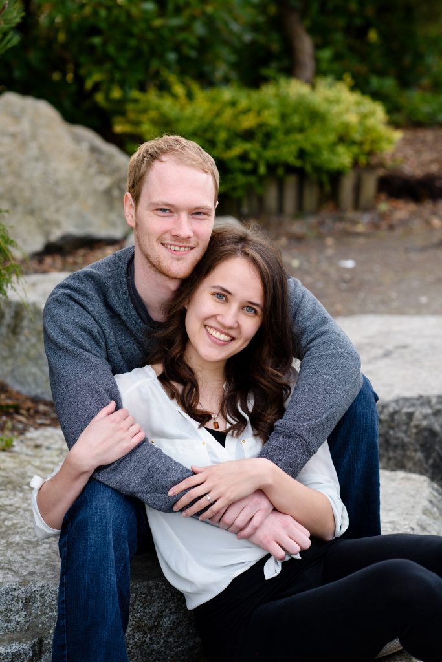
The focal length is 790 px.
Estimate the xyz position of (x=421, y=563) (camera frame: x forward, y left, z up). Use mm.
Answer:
(2092, -530, -615)

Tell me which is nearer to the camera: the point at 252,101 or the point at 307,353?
the point at 307,353

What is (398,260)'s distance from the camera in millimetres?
6855

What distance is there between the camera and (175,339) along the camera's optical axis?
2395 millimetres

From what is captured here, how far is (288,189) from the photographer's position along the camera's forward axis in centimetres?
769

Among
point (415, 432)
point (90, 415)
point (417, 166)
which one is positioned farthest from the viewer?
point (417, 166)

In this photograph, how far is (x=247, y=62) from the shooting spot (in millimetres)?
10008

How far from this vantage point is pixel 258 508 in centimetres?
211

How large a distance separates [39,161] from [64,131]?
406 mm

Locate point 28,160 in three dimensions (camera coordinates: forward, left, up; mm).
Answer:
(5691, 1387, 1231)

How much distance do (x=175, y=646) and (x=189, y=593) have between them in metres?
0.43

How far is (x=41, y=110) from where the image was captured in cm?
600

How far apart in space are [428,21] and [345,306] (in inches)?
262

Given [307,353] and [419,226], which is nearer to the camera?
[307,353]

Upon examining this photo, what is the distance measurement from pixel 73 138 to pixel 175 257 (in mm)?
3923

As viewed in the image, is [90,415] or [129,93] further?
[129,93]

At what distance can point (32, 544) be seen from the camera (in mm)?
2533

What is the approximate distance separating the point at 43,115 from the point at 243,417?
4335 millimetres

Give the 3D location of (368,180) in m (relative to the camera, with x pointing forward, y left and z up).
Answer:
(8.04, -1.50, 1.54)

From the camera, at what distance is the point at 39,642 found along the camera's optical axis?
7.45ft

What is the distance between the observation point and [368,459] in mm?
2457

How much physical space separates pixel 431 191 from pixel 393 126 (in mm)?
2484

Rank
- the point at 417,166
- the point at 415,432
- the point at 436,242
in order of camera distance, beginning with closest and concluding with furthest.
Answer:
the point at 415,432
the point at 436,242
the point at 417,166
